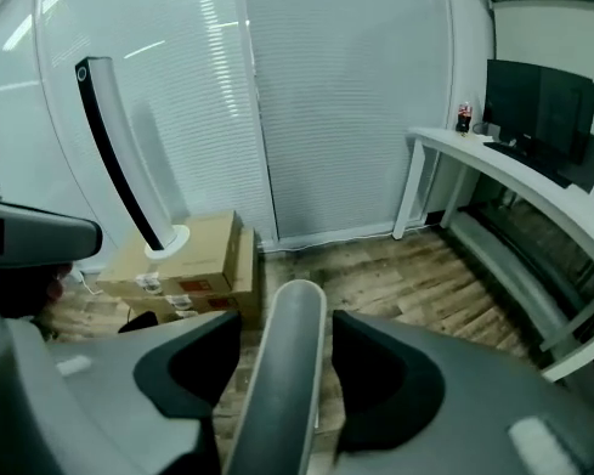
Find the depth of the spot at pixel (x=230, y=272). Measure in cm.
roughly 73.1 cm

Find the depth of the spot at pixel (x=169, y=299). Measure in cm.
roughly 70.6 cm

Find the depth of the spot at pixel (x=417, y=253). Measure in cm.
roughly 116.5 cm

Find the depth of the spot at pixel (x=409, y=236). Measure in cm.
roughly 129.2 cm

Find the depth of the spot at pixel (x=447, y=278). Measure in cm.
roughly 98.5 cm

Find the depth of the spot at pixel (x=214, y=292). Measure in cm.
roughly 71.1 cm

